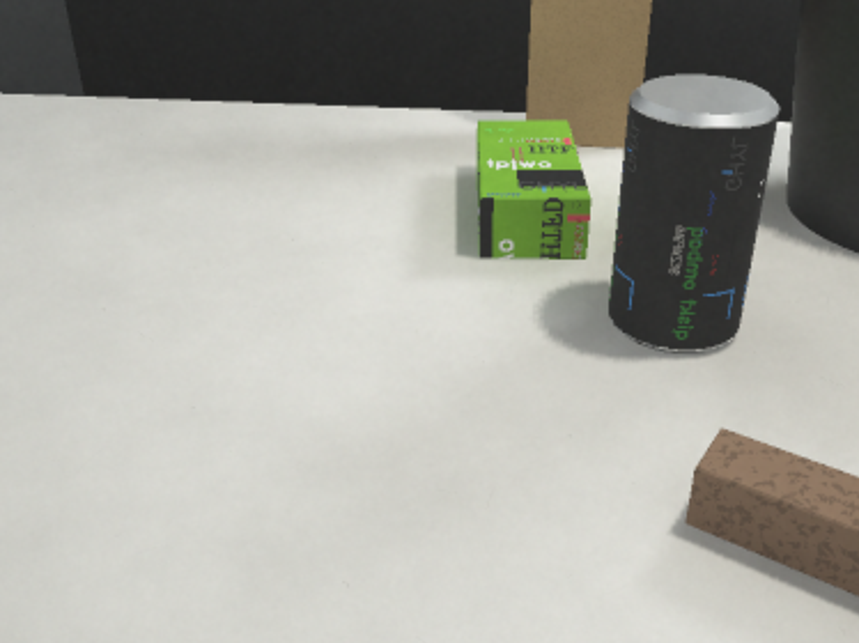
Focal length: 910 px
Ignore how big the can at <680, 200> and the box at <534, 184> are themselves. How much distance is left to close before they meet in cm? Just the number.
4.5
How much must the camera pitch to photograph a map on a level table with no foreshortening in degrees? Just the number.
58
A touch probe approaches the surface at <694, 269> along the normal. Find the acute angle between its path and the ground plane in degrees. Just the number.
0
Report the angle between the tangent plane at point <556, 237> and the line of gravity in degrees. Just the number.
0
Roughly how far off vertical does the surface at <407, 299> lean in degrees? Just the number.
90
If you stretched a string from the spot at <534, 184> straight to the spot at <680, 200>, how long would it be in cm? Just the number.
13.8
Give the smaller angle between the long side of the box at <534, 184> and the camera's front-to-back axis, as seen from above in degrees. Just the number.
2
